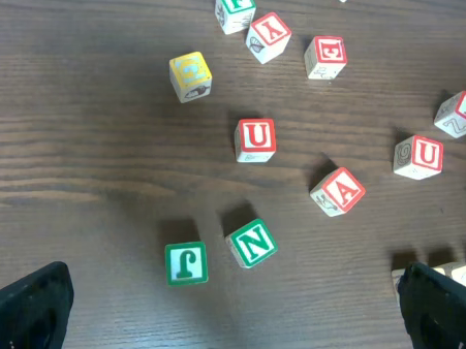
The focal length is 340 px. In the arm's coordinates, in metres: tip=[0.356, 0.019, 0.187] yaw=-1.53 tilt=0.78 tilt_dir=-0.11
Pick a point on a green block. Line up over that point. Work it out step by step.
Green block: at (185, 254)
Going straight down, the gripper lands at: (198, 276)
Error right in the image ≈ -0.010 m
Error up in the image ≈ 0.016 m
Image right, in the arm's axes = (cos(yaw), sin(yaw)) = (cos(-1.53), sin(-1.53)) = (0.041, -0.999)
Image up, in the arm's axes = (-sin(yaw), cos(yaw)) = (0.999, 0.041)
Move = error right · image right + error up · image up = -0.010 · (0.041, -0.999) + 0.016 · (0.999, 0.041) = (0.016, 0.011) m
New position = tip + move = (0.356, 0.019) + (0.016, 0.011) = (0.372, 0.030) m
Distance to move = √(0.016² + 0.011²) = 0.019 m
Already lined up (within 0.02 m)? 0.019 < 0.02, so yes
